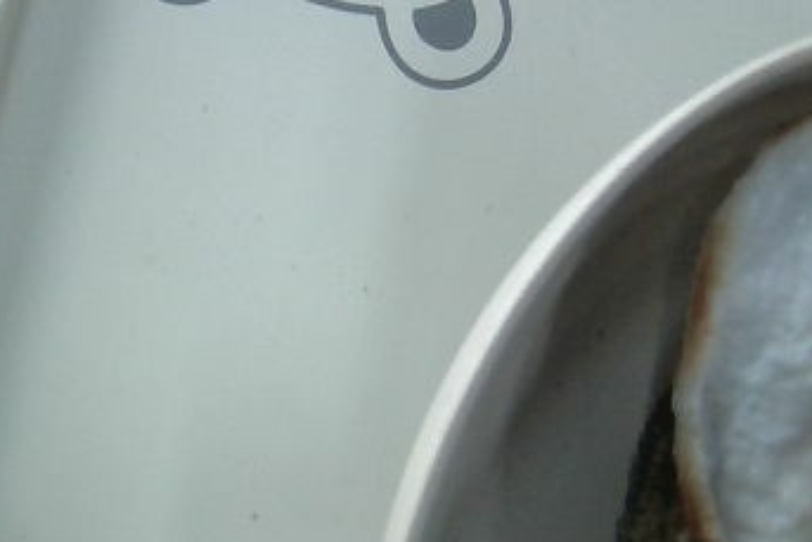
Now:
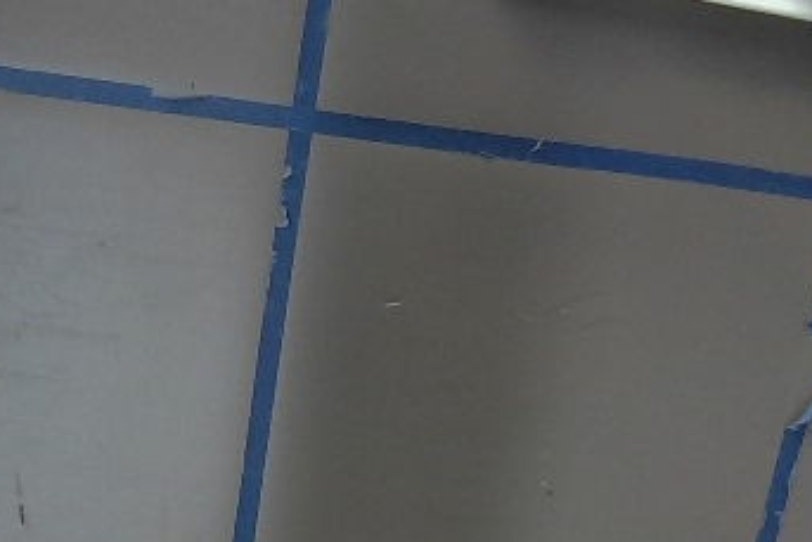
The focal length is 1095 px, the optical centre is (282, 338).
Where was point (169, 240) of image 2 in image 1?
out of view
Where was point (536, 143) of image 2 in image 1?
out of view
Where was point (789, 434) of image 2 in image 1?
out of view
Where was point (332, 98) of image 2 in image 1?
out of view
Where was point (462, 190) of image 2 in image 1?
out of view
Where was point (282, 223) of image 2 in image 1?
out of view
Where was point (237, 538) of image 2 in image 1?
out of view
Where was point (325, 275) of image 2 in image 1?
out of view
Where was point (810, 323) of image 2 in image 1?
out of view
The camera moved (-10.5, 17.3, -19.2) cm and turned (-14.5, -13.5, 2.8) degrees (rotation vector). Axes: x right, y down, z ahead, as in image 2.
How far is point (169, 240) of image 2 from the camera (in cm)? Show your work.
Same point in image 1: out of view, so can't triangulate
Depth by eye: about 47.8 cm
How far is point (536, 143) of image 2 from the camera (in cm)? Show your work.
Same point in image 1: out of view, so can't triangulate
Depth by eye: about 46.8 cm
